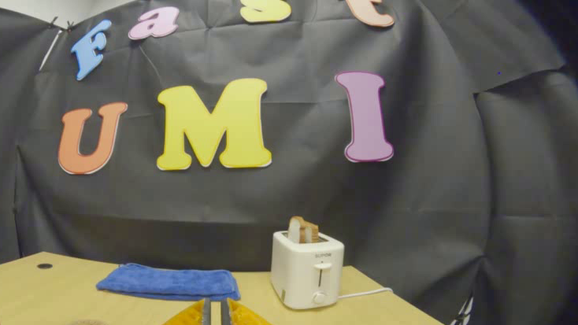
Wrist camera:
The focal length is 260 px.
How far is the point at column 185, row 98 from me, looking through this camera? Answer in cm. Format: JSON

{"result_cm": 76.5}

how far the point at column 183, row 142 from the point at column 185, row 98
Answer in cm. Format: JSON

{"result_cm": 17.6}

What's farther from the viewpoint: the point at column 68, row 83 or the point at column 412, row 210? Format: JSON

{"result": "point at column 68, row 83"}

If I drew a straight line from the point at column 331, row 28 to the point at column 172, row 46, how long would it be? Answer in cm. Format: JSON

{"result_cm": 60.5}

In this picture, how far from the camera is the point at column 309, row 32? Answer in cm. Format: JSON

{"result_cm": 82.0}

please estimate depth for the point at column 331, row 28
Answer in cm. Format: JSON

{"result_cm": 80.6}

